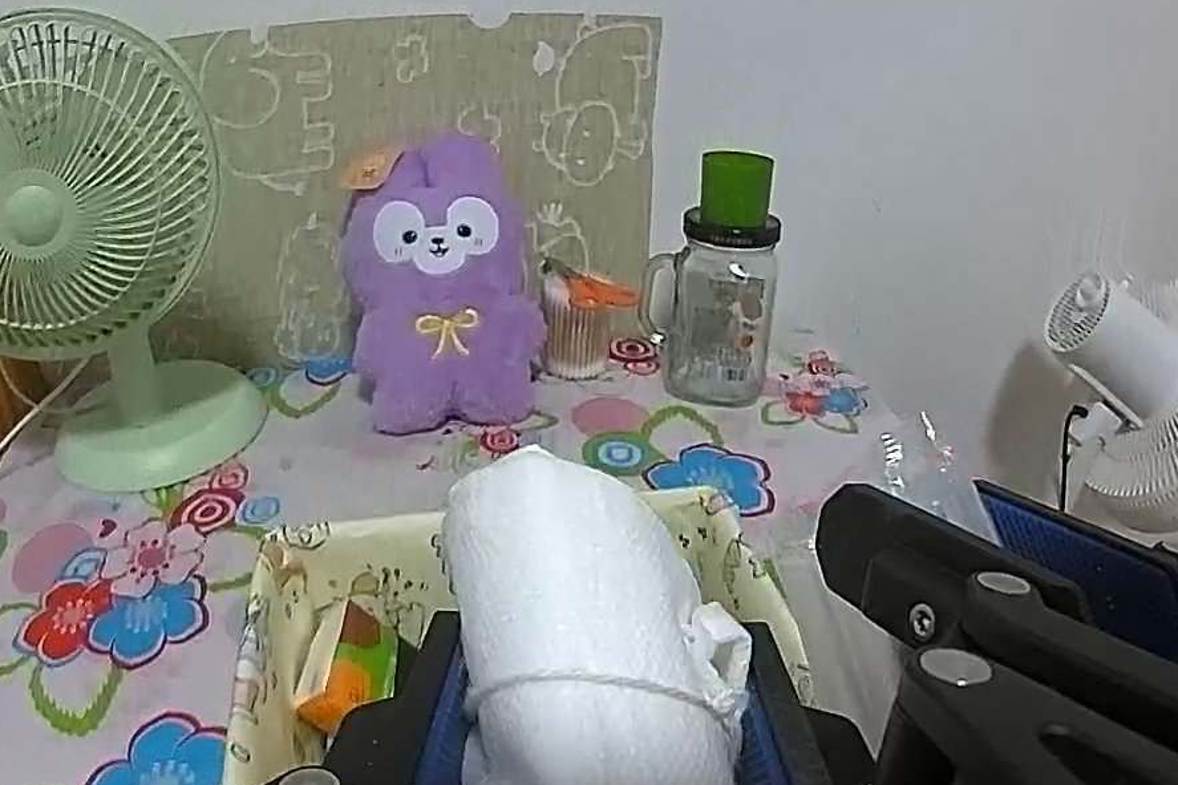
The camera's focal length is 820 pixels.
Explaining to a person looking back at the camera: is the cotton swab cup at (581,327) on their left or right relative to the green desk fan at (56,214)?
Left

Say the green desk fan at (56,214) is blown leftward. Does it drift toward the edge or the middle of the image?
The edge

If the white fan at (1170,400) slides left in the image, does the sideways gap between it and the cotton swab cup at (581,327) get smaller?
Yes

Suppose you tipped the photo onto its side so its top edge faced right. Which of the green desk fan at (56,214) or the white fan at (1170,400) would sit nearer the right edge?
The green desk fan

